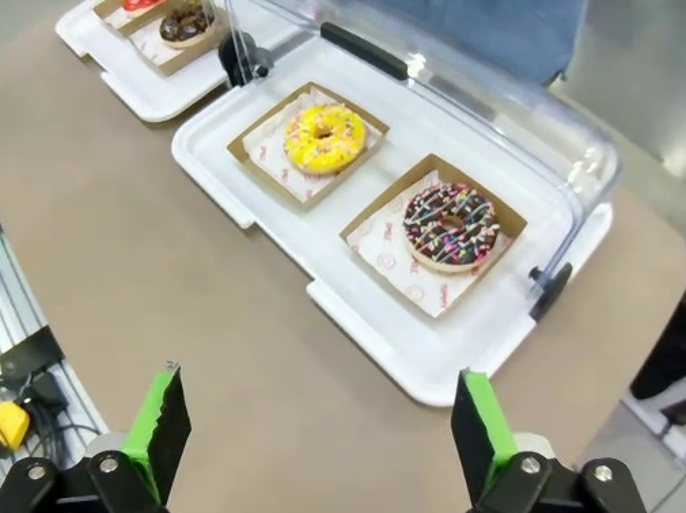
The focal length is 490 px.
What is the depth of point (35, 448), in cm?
58.7
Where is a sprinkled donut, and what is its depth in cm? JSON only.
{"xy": [450, 223], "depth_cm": 45.8}
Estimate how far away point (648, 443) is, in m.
1.07
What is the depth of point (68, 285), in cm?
54.8
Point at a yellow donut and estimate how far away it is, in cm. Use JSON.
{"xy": [326, 135], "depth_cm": 55.4}
